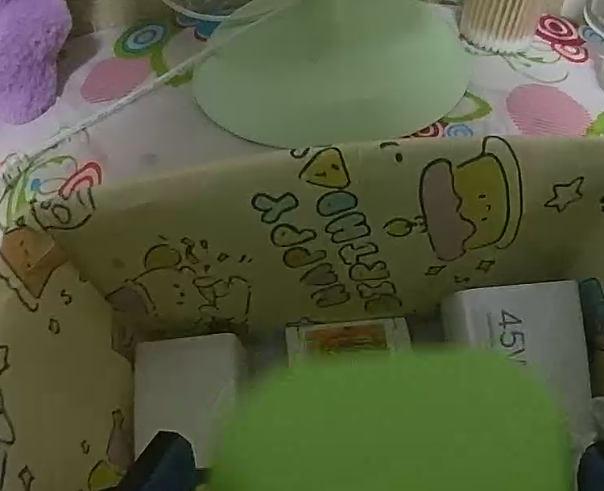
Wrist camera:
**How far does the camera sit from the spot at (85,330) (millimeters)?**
141

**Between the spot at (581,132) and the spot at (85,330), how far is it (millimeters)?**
277

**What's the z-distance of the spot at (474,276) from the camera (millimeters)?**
160

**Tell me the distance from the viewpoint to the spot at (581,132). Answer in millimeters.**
259

